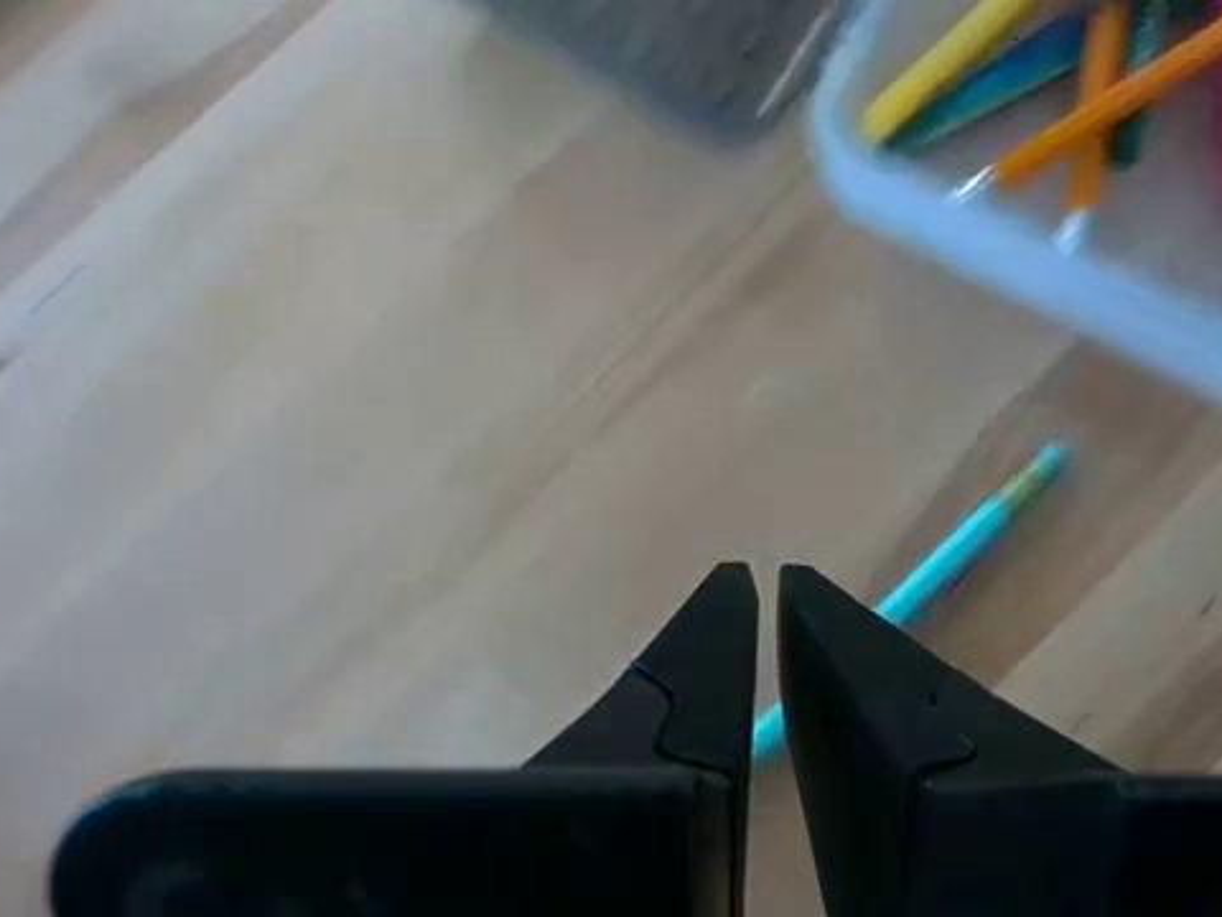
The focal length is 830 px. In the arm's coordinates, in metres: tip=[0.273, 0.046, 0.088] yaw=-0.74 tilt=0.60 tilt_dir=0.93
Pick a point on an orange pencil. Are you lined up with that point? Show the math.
Orange pencil: at (1192, 54)
Spot straight below the gripper: (770, 636)
Gap right in the picture ≈ 0.099 m
Gap up in the picture ≈ 0.127 m
Picture right, in the arm's axes = (cos(yaw), sin(yaw)) = (cos(-0.74), sin(-0.74)) = (0.738, -0.674)
Picture up, in the arm's axes = (-sin(yaw), cos(yaw)) = (0.674, 0.738)
Move = gap right * picture right + gap up * picture up = 0.099 * (0.738, -0.674) + 0.127 * (0.674, 0.738) = (0.159, 0.027) m
Goal = tip + move = (0.273, 0.046) + (0.159, 0.027) = (0.432, 0.073) m
Length of the move = sqrt(0.159^2 + 0.027^2) = 0.161 m
Lined up (within 0.02 m)? 0.161 >= 0.02, so no
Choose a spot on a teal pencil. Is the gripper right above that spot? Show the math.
Teal pencil: at (973, 538)
Spot straight below the gripper: (770, 636)
Gap right in the picture ≈ 0.048 m
Gap up in the picture ≈ 0.022 m
Picture right, in the arm's axes = (cos(yaw), sin(yaw)) = (cos(-0.74), sin(-0.74)) = (0.738, -0.674)
Picture up, in the arm's axes = (-sin(yaw), cos(yaw)) = (0.674, 0.738)
Move = gap right * picture right + gap up * picture up = 0.048 * (0.738, -0.674) + 0.022 * (0.674, 0.738) = (0.050, -0.016) m
Goal = tip + move = (0.273, 0.046) + (0.050, -0.016) = (0.323, 0.030) m
Length of the move = sqrt(0.050^2 + (-0.016)^2) = 0.052 m
Lined up (within 0.02 m)? 0.052 >= 0.02, so no
